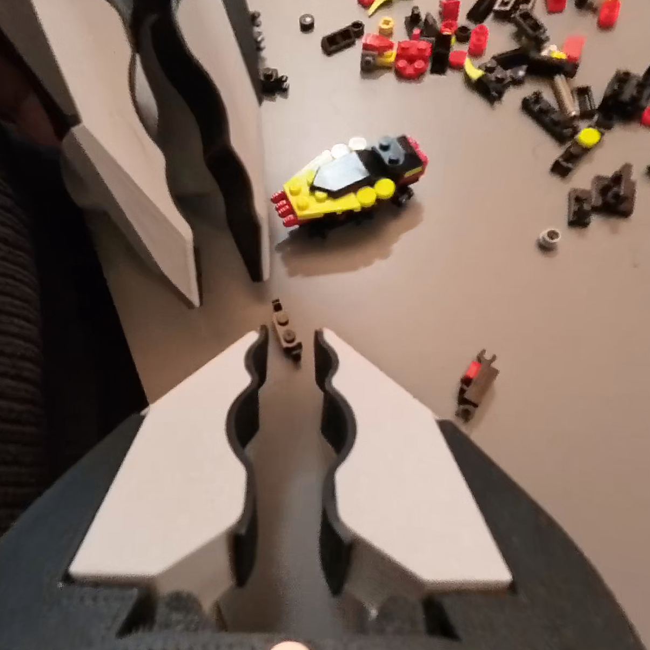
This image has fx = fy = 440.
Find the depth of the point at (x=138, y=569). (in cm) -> approximately 5.9 cm
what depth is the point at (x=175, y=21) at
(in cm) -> approximately 15.2 cm
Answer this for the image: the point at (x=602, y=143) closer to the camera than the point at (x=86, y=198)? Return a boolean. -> false
